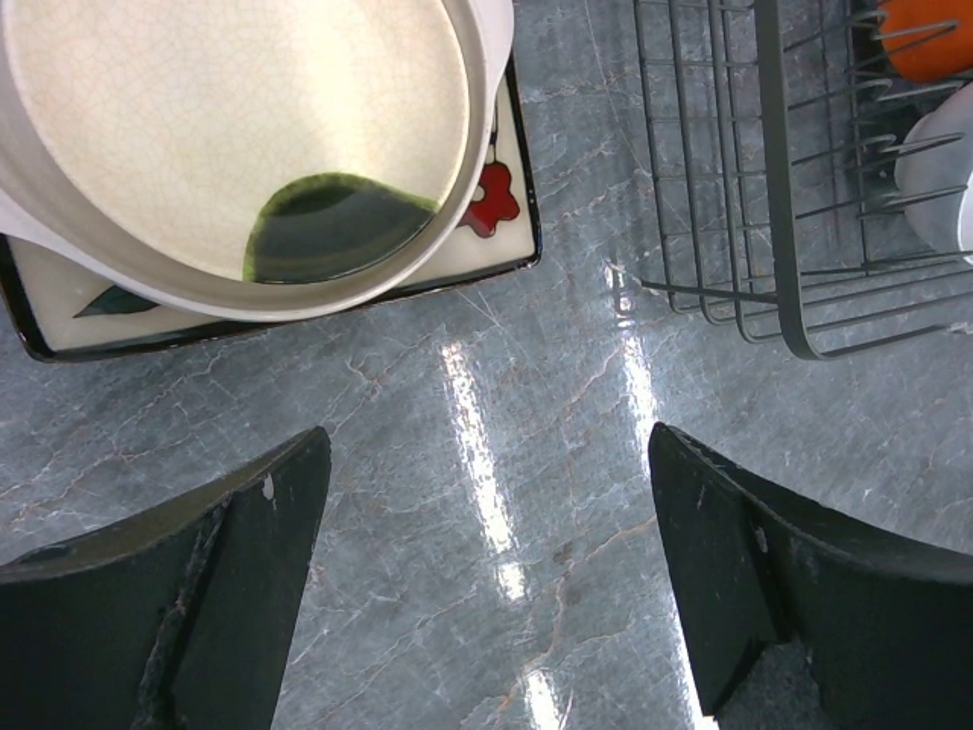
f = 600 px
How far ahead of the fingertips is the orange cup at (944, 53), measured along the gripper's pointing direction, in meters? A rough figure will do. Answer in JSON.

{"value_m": 0.31}

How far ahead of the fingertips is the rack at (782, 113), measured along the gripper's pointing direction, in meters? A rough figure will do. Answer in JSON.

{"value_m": 0.13}

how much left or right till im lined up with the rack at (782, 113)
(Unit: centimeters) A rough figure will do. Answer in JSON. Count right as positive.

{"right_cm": 11}

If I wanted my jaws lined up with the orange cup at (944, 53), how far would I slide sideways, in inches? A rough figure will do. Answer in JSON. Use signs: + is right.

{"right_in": 11}

